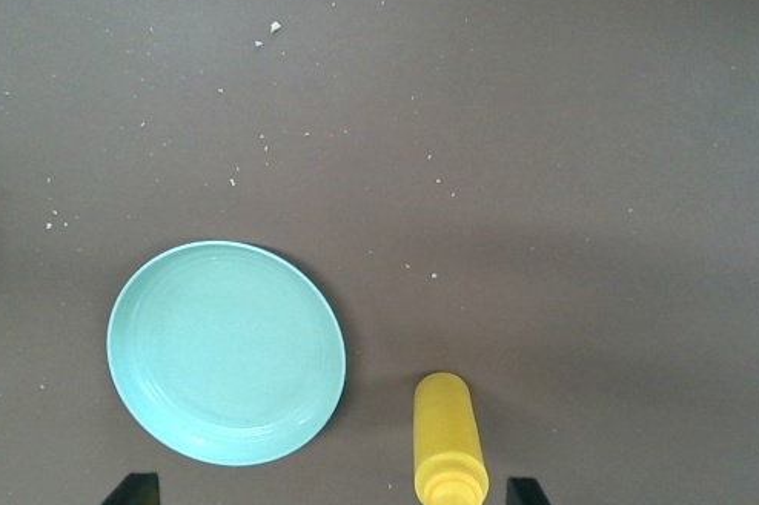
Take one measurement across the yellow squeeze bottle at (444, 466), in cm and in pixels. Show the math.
Real size: about 4.6 cm
Opposite edges: (414, 473), (483, 458)
Size in pixels = sqrt((483 - 414)^2 + (473 - 458)^2) = 71 px
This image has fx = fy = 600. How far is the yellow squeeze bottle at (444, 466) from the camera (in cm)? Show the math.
Depth = focal length * real size / size in pixels = 600 * 4.6 / 71 = 38.9 cm
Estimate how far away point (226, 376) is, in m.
0.516
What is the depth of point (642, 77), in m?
0.436
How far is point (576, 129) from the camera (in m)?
0.449
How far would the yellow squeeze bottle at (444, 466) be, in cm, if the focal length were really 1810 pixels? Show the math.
Depth = focal length * real size / size in pixels = 1810 * 4.6 / 71 = 117.3 cm
